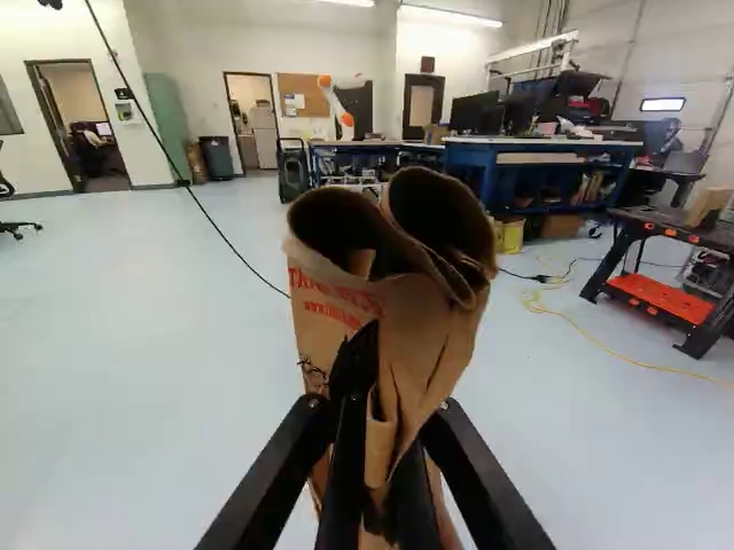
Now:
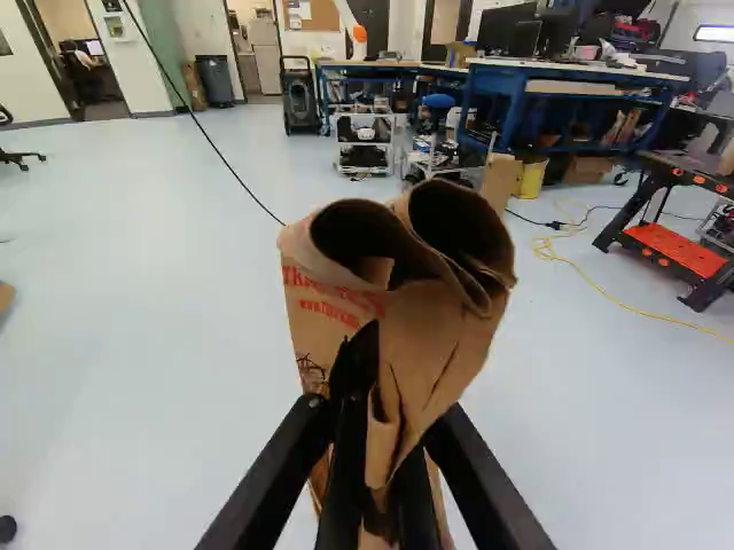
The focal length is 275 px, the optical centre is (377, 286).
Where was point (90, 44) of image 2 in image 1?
[99, 125]
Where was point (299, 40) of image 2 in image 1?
[294, 125]
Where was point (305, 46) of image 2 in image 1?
[299, 129]
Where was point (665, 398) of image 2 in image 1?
[684, 458]
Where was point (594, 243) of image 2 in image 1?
[581, 294]
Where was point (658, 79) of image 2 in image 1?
[615, 146]
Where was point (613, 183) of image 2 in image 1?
[588, 237]
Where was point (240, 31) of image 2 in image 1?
[241, 117]
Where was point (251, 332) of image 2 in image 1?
[235, 407]
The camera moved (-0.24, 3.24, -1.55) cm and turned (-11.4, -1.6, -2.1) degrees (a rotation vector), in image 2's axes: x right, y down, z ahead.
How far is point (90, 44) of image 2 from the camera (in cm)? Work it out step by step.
Same point in image 1: (99, 125)
Lens distortion: too large to triangulate
Estimated depth ≈ 492.3 cm
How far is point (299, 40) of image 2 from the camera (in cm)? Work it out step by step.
Same point in image 1: (294, 125)
Lens distortion: small
Without the rotation = (294, 125) rotated by (11.4, 1.6, 2.1) degrees = (298, 39)
Parallax in x = 298 − 299 = -1 px, too small to triangulate
Estimated depth ≈ 435.9 cm
